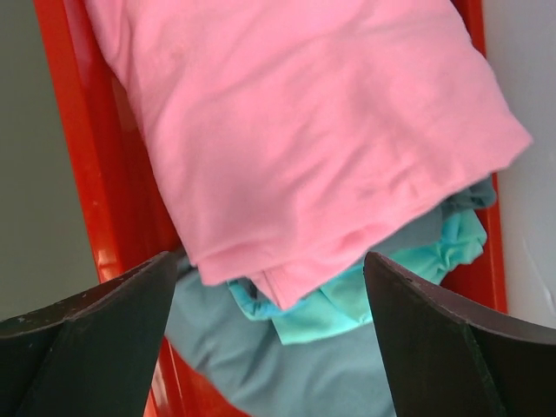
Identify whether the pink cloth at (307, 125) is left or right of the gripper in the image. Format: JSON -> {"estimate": "right"}
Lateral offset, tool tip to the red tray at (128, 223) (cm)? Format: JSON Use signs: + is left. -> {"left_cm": 9.4}
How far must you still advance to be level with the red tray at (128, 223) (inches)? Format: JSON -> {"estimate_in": 2.2}
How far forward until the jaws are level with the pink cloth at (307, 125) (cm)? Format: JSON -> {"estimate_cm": 8.9}
